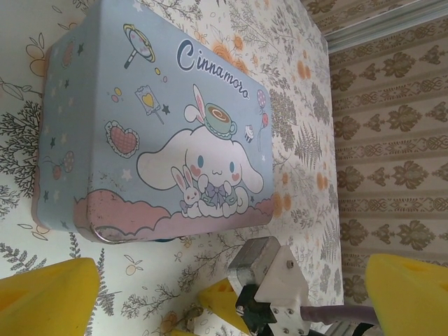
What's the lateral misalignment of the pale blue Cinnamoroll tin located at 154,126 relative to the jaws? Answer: 4.1 cm to the left
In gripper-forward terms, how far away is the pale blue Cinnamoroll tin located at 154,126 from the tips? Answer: 7.6 cm
